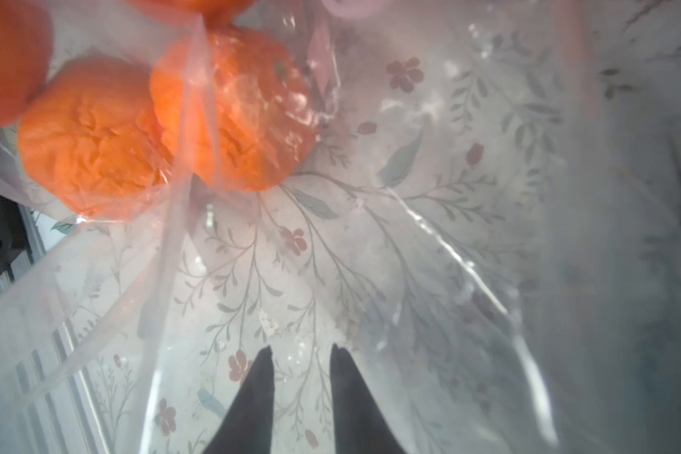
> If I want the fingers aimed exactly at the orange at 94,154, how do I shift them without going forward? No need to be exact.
left by 10 cm, up by 5 cm
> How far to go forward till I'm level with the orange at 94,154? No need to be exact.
6 cm
